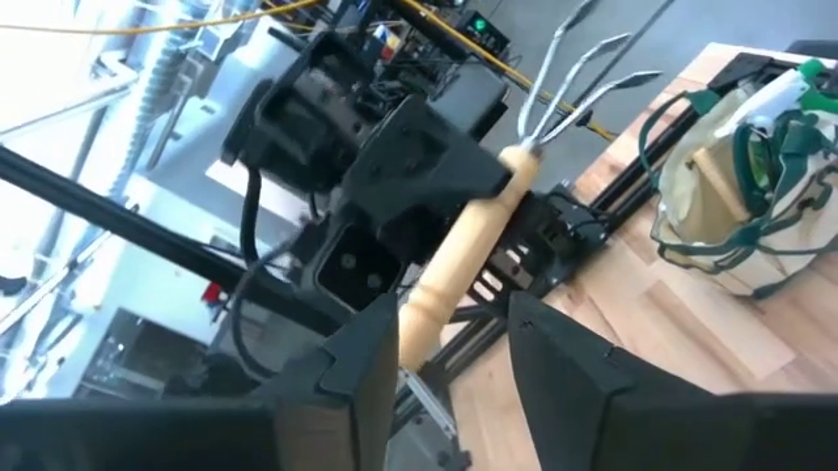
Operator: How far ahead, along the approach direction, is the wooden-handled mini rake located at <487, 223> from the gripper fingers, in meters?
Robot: 0.053 m
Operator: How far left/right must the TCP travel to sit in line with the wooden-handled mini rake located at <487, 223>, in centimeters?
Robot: 1.6 cm right
